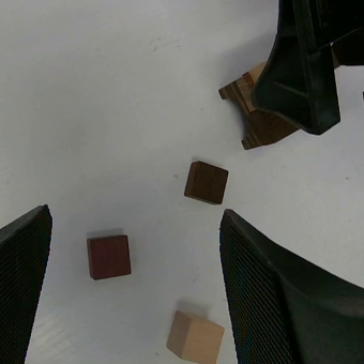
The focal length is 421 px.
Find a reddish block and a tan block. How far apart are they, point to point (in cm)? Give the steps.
Reddish block: at (109, 254), depth: about 31.1 cm
Tan block: at (194, 337), depth: about 30.9 cm
Gap in the image plane: about 8.8 cm
Depth gap = 31.1 - 30.9 = 0.2 cm
Total distance = sqrt(gap in the image plane^2 + depth gap^2) = sqrt(8.8^2 + 0.2^2) = 8.8 cm
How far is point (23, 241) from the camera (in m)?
0.12
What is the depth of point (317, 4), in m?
0.21
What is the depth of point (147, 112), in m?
0.35
